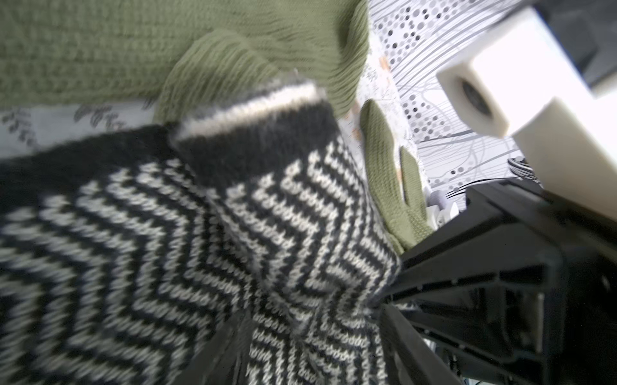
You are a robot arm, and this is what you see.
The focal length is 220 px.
If the left side of the image is trimmed away right up to the gripper, is the knit @ (151, 253) removed?
(A) yes
(B) no
Answer: A
Pulling the green knitted cloth @ (84, 51) to centre it in the picture: is the trailing edge its left or right side?
(A) left
(B) right
Answer: A
Looking at this photo's reflection in a mirror, which side of the picture is the knit @ (151, 253) on, right or left?
(A) left
(B) right
Answer: B
